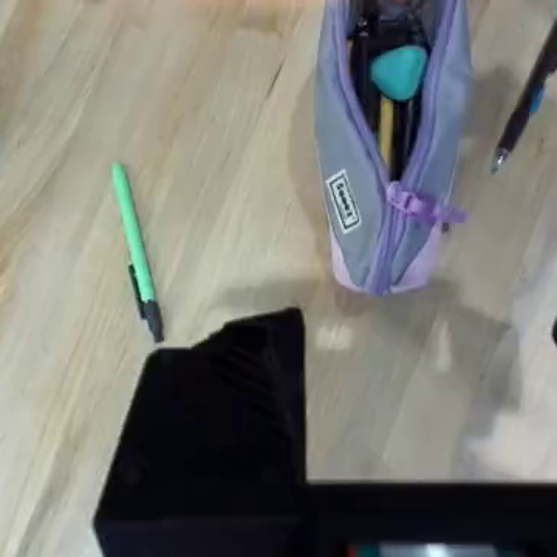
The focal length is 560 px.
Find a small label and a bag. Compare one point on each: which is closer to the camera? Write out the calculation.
Small label: pixel (342, 198), depth ≈ 38.0 cm
Bag: pixel (390, 215), depth ≈ 34.3 cm
Comparison: 34.3 < 38.0
Closer: bag
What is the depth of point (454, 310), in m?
0.421
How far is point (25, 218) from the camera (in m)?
0.451
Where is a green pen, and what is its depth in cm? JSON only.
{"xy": [140, 271], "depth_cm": 43.1}
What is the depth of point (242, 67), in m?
0.451
